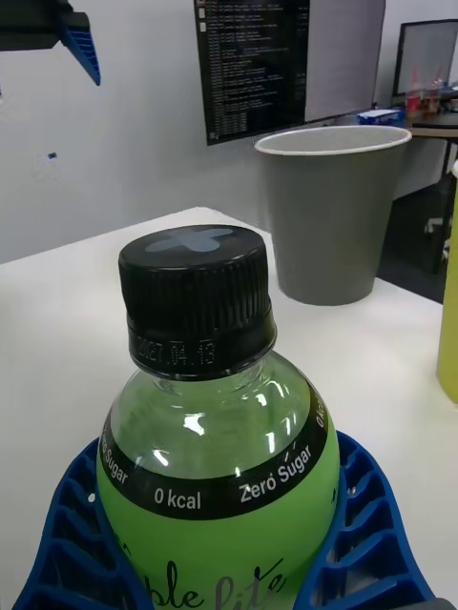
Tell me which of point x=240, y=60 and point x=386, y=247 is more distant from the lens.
Point x=386, y=247
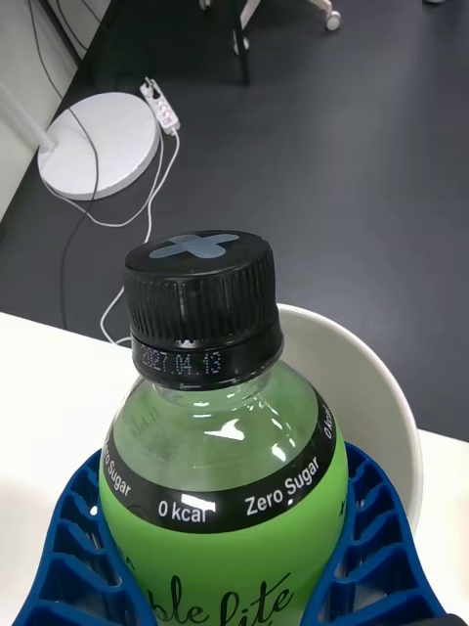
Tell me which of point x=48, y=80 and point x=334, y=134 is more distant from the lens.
Point x=48, y=80
